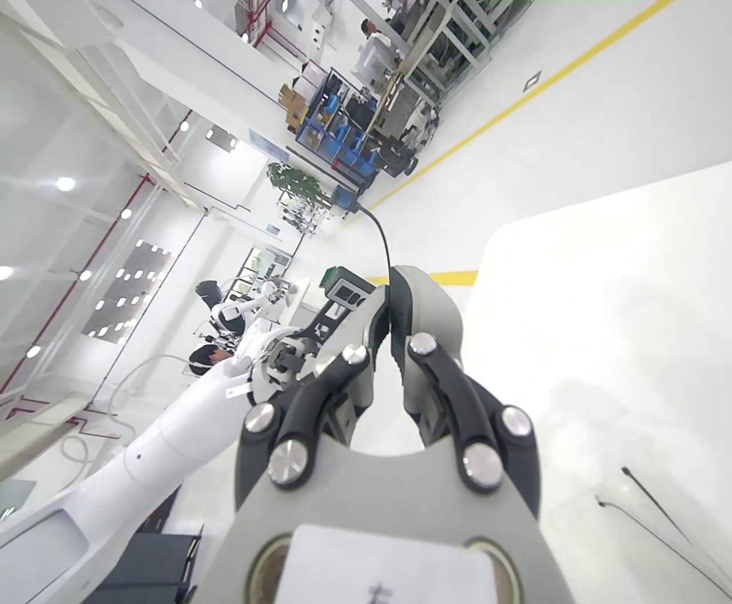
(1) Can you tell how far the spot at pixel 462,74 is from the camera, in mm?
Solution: The depth is 3323 millimetres.
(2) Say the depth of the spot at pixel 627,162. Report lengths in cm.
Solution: Roughly 110.5 centimetres.
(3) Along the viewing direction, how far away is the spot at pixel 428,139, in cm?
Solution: About 339.2 centimetres.
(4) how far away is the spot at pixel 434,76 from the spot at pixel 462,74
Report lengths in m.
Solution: Roughly 0.376 metres.
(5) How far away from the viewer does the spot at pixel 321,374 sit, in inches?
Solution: About 3.1 inches.
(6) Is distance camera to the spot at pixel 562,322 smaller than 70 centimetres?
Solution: Yes
